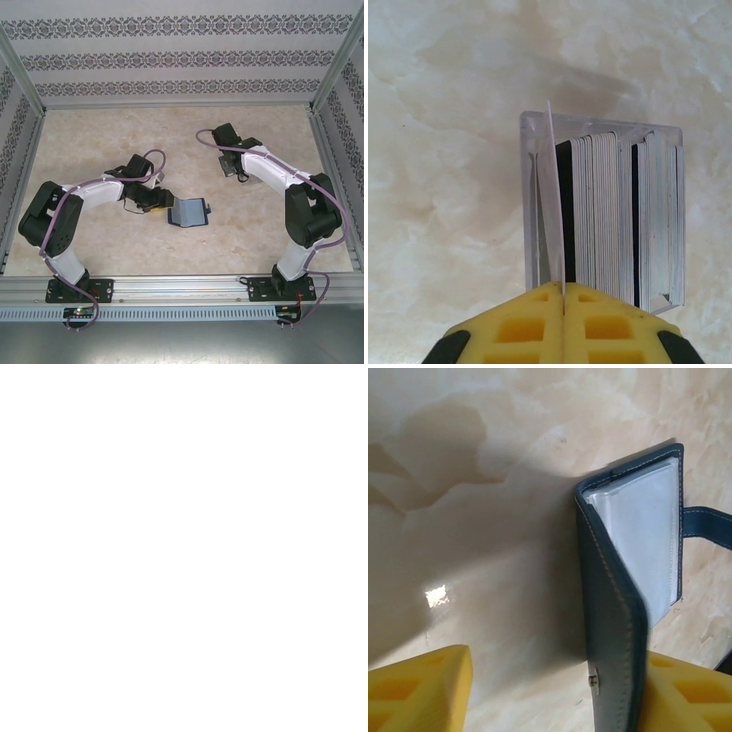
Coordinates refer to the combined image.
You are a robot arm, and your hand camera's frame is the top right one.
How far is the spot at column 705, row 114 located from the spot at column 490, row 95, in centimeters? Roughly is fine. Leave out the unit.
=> 17
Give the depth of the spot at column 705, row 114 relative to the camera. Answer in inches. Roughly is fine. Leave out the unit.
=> 9
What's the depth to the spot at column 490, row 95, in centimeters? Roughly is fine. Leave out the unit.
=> 18
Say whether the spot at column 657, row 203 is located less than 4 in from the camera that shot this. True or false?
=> false
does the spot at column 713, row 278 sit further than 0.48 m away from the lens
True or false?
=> false
